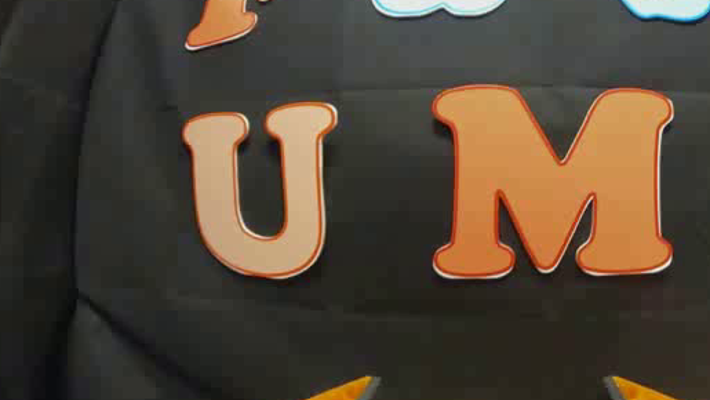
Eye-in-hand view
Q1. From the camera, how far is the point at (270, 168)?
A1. The point at (270, 168) is at a depth of 73.3 cm.

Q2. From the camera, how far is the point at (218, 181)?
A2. The point at (218, 181) is at a depth of 76.3 cm.

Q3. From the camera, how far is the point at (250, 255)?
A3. The point at (250, 255) is at a depth of 74.9 cm.

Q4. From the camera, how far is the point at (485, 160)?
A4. The point at (485, 160) is at a depth of 62.8 cm.

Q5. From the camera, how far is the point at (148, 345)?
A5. The point at (148, 345) is at a depth of 84.8 cm.

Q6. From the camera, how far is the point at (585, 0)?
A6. The point at (585, 0) is at a depth of 57.8 cm.

